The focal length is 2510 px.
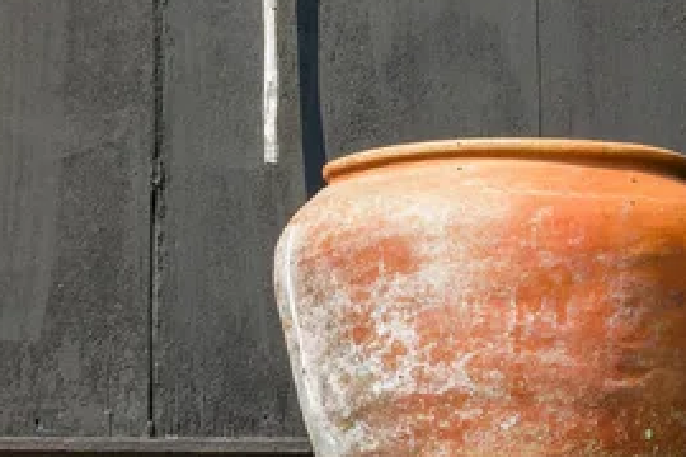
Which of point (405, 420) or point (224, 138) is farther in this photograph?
point (224, 138)

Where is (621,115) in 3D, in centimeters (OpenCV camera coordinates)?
(52, -21, 473)

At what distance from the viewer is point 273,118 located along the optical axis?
4.63m

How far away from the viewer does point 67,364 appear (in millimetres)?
4713

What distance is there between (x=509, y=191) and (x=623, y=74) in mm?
870

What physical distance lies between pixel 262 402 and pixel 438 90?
673 mm

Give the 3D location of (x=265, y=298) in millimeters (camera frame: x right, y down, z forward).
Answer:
(-146, 131, 4721)

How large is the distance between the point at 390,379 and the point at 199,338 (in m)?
0.84

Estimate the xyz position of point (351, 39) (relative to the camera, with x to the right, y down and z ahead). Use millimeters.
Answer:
(17, -357, 4729)

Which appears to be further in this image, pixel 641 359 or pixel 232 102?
pixel 232 102

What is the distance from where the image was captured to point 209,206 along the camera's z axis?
4725 millimetres

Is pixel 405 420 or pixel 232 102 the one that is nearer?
pixel 405 420

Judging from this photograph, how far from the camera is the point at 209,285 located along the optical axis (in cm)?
472

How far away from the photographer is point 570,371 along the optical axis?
153 inches

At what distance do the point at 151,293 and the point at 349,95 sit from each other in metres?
0.53

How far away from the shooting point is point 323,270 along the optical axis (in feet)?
13.2

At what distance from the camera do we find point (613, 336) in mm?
3903

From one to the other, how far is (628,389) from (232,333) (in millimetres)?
1030

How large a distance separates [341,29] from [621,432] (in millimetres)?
1147

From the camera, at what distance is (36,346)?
15.5 feet

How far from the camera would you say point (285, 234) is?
417 cm
